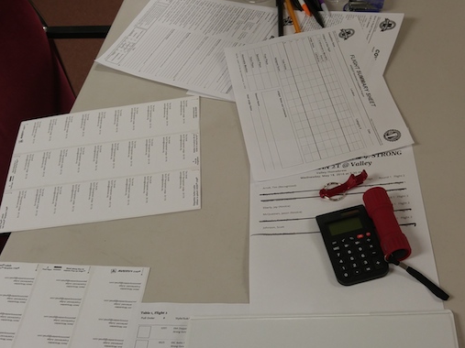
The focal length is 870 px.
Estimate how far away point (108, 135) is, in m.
1.03
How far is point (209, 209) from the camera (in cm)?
93.2
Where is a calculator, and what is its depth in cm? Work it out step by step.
Position in the image: (352, 245)
Edges: (337, 210), (369, 279)
Apparent size = sqrt((369 - 337)^2 + (279 - 210)^2) = 76 px
Actual size ≈ 7.5 cm
Distance = focal length * actual size / apparent size = 870 * 7.5 / 76 = 85.9 cm
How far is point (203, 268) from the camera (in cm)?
88.2
